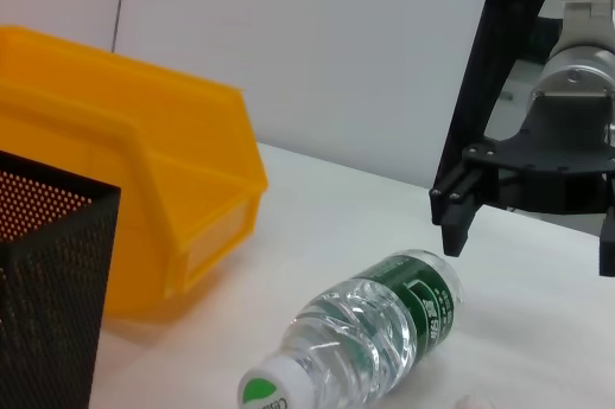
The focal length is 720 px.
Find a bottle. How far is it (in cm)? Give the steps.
Position in the image: (365, 339)
Edge pixels: (316, 296), (382, 396)
Apparent size = sqrt((382 - 316)**2 + (396 - 296)**2) = 120 px
True size ~ 5.9 cm
Depth = focal length * true size / apparent size = 720 * 5.9 / 120 = 35.4 cm
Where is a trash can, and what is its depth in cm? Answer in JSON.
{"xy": [50, 296], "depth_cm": 27.1}
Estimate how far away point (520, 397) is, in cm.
42.8
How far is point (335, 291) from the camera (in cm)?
38.8
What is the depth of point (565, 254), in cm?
68.5
